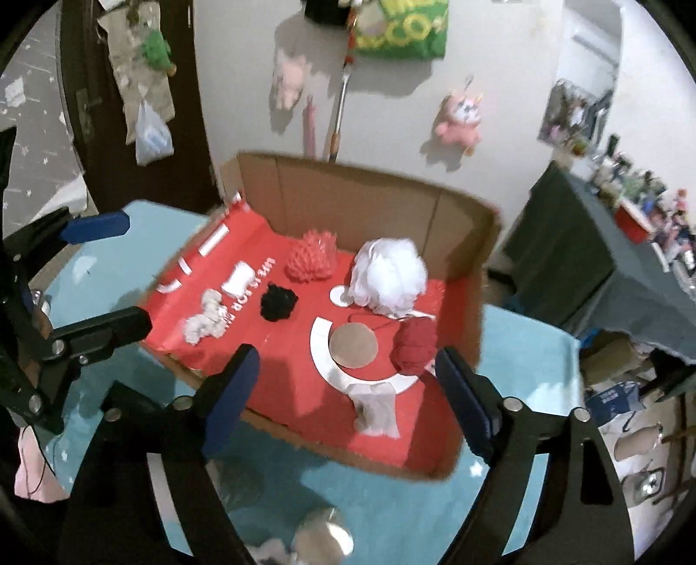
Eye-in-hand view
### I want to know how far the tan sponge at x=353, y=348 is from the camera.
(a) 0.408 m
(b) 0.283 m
b

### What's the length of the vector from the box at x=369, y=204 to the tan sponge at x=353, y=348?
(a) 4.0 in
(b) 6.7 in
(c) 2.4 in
b

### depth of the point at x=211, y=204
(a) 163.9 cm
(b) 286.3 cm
a

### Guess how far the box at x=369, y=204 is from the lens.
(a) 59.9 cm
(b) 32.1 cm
b

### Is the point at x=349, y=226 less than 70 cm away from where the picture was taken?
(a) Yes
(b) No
a

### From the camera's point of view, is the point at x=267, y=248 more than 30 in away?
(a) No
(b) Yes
a

